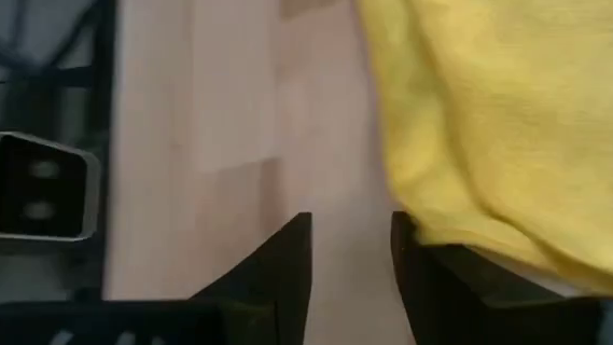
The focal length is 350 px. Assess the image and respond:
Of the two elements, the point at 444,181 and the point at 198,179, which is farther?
the point at 198,179

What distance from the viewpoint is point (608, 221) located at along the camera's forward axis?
0.354ft

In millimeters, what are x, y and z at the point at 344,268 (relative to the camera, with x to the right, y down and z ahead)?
(15, 37, 133)

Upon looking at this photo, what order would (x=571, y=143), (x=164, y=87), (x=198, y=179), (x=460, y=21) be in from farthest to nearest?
(x=164, y=87) → (x=198, y=179) → (x=460, y=21) → (x=571, y=143)

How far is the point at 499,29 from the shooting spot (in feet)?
0.436

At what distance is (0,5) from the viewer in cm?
25.5

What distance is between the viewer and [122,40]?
0.206m

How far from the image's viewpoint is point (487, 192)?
4.75 inches

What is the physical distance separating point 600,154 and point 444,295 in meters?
0.090

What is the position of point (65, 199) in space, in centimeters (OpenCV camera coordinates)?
(-10.6, 1.2, 15.8)

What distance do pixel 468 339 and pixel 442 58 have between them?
10.8 centimetres

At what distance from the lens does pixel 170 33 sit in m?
0.195

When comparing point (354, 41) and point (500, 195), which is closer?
point (500, 195)

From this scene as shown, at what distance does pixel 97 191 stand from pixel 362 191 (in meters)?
0.129

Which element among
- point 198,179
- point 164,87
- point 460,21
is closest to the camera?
point 460,21

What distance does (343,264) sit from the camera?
134mm

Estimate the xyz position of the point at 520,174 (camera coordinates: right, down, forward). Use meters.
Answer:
(0.075, 0.001, 0.119)

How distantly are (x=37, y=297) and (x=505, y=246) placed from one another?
0.212m

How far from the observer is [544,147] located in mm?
118

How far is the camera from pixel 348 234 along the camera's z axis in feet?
0.445

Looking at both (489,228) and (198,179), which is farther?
(198,179)

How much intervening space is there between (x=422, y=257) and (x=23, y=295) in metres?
0.201
